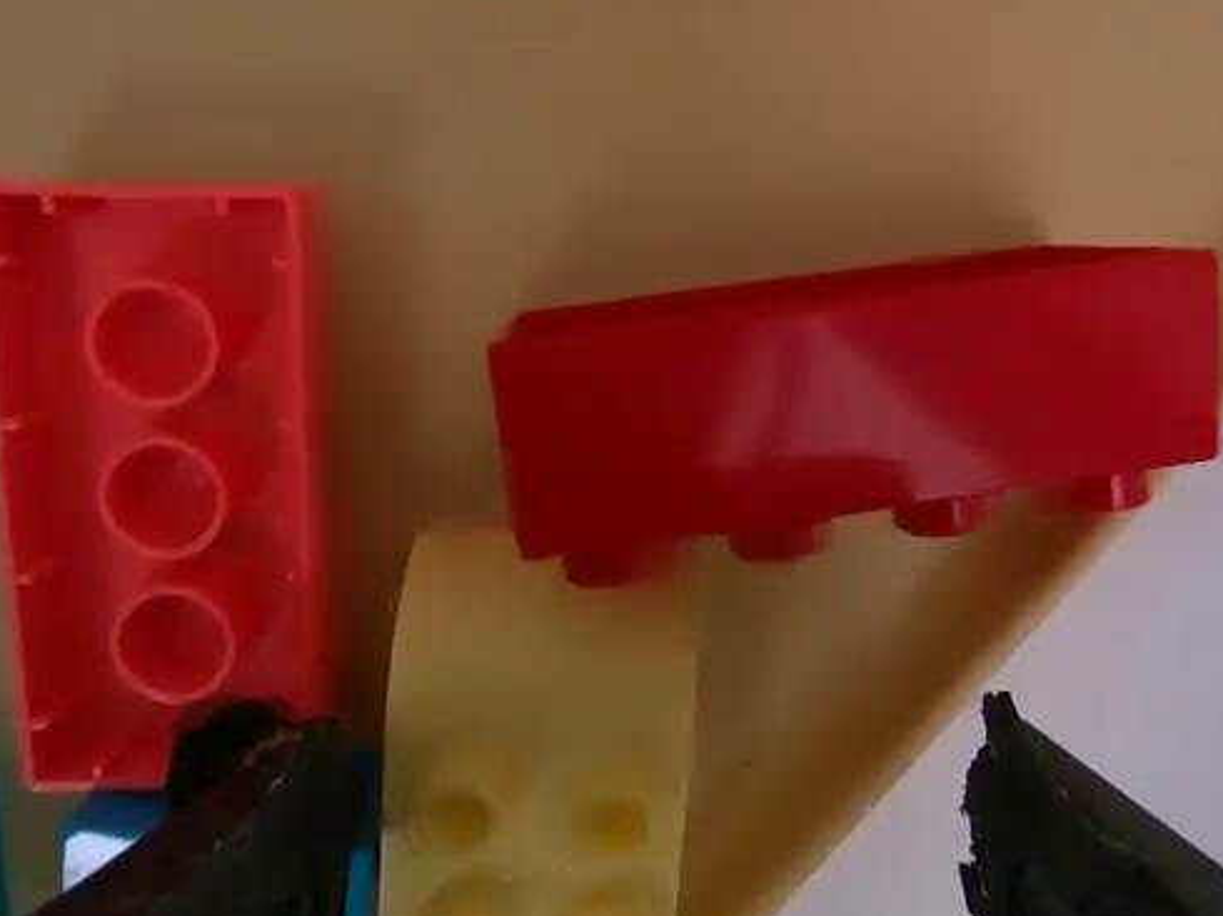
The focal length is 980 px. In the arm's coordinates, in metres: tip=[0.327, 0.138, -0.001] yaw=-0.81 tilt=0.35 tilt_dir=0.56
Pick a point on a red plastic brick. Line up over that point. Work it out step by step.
Red plastic brick: at (867, 390)
Where the gripper would land: (654, 752)
Error right in the image ≈ 0.018 m
Error up in the image ≈ 0.038 m
Image right, in the arm's axes = (cos(yaw), sin(yaw)) = (cos(-0.81), sin(-0.81)) = (0.689, -0.724)
Image up, in the arm's axes = (-sin(yaw), cos(yaw)) = (0.724, 0.689)
Move = error right * image right + error up * image up = 0.018 * (0.689, -0.724) + 0.038 * (0.724, 0.689) = (0.040, 0.013) m
Target = tip + move = (0.327, 0.138) + (0.040, 0.013) = (0.367, 0.151) m
Distance to move = sqrt(0.040^2 + 0.013^2) = 0.042 m
Lined up before the move (within 0.02 m)? 0.042 >= 0.02, so no
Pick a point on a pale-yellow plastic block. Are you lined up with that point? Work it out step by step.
Pale-yellow plastic block: at (540, 722)
Where the gripper would land: (654, 752)
Error right in the image ≈ -0.012 m
Error up in the image ≈ 0.003 m
Image right, in the arm's axes = (cos(yaw), sin(yaw)) = (cos(-0.81), sin(-0.81)) = (0.689, -0.724)
Image up, in the arm's axes = (-sin(yaw), cos(yaw)) = (0.724, 0.689)
Move = error right * image right + error up * image up = -0.012 * (0.689, -0.724) + 0.003 * (0.724, 0.689) = (-0.006, 0.011) m
Target = tip + move = (0.327, 0.138) + (-0.006, 0.011) = (0.321, 0.149) m
Distance to move = sqrt((-0.006)^2 + 0.011^2) = 0.013 m
Lined up (within 0.02 m)? 0.013 < 0.02, so yes
